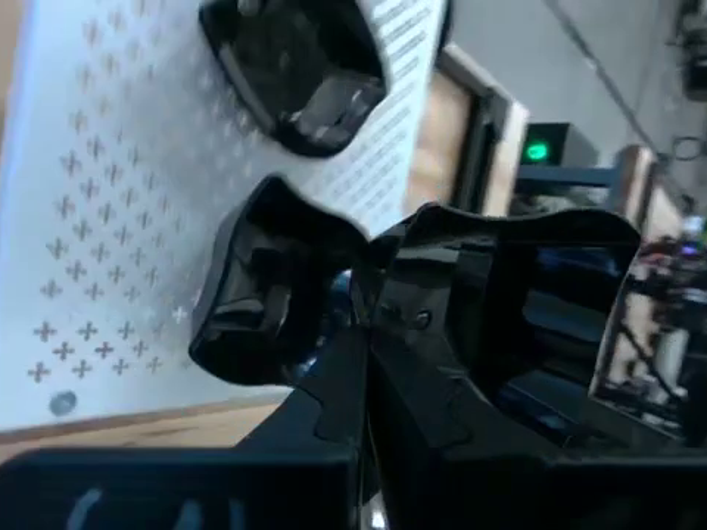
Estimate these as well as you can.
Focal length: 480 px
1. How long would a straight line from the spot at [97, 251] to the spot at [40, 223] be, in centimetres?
Approx. 2.3 cm.
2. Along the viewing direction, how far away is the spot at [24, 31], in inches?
Approx. 6.1 in.
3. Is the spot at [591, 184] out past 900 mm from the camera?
Yep.
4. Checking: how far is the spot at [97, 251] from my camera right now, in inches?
Approx. 7.3 in.
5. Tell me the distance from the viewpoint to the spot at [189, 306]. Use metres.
Approx. 0.220 m.
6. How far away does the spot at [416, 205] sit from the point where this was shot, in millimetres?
Approx. 613 mm.
